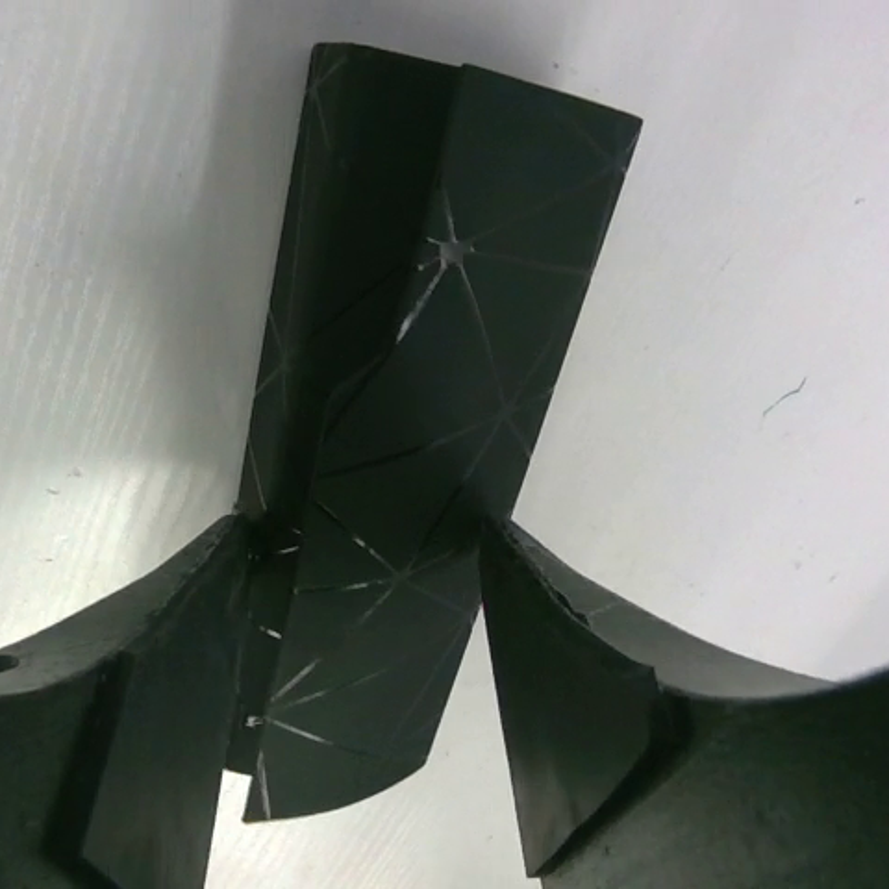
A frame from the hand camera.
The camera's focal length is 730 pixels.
Give me the side offset to the black oblong case at (421,350), measured from the fingertips. Round it.
Right by 1 cm.
camera to the black oblong case at (421,350) distance pls
[A] 6 cm
[B] 3 cm
[C] 13 cm
[D] 1 cm
[C]
